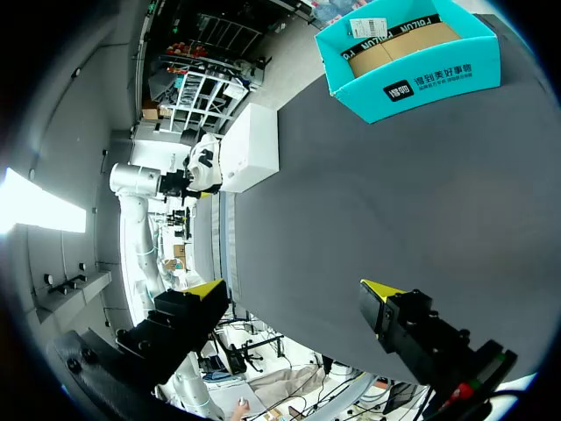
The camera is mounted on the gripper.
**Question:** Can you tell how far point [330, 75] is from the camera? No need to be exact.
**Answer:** 32 cm

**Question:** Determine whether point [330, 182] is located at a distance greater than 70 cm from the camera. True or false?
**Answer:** False

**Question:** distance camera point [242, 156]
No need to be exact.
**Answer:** 67 cm

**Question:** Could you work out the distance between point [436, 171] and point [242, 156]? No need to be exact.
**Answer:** 64 cm

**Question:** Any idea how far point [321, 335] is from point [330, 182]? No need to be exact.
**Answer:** 48 cm

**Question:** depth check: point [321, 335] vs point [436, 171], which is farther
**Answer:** Point [321, 335]

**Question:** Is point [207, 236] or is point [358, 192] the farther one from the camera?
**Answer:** Point [207, 236]

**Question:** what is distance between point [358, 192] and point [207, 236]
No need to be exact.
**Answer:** 159 cm

